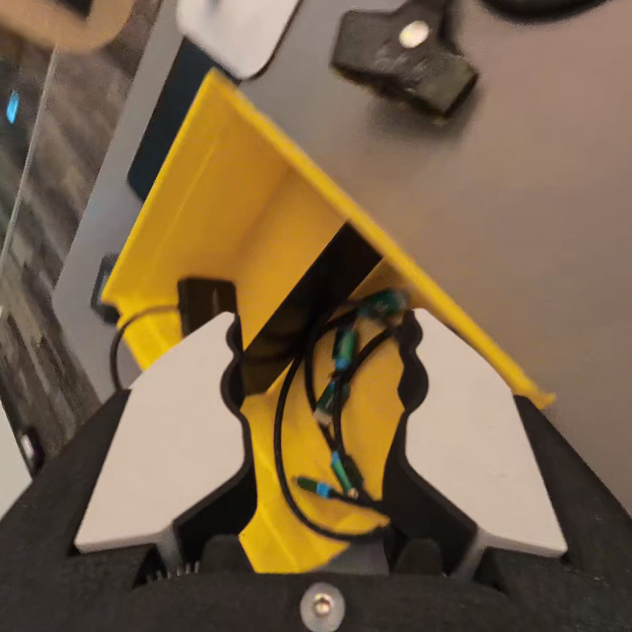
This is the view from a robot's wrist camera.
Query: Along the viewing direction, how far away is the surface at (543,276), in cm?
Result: 24.3 cm
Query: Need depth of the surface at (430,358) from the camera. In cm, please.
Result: 10.1 cm
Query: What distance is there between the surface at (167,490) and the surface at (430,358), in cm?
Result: 7.0 cm
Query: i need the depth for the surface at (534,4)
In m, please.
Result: 0.243 m
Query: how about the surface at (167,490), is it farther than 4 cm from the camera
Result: yes
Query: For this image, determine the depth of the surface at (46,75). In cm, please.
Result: 232.7 cm
